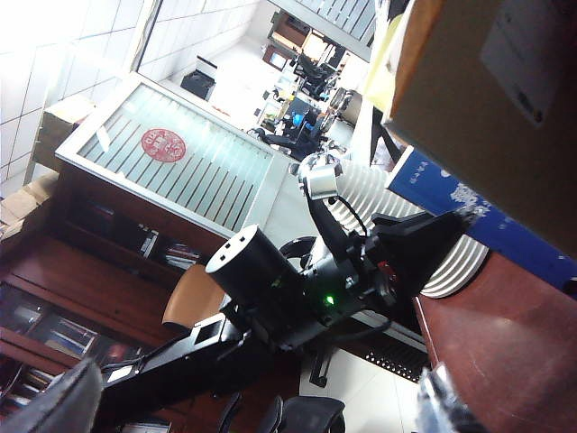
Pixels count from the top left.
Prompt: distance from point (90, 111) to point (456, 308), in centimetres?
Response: 240.5 centimetres

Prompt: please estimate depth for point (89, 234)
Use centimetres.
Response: 267.7 centimetres

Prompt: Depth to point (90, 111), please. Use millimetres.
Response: 2377 millimetres

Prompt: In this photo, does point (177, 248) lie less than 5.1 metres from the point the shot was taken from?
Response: yes

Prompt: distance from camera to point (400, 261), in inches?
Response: 12.6 inches

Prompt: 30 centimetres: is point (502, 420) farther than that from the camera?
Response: yes

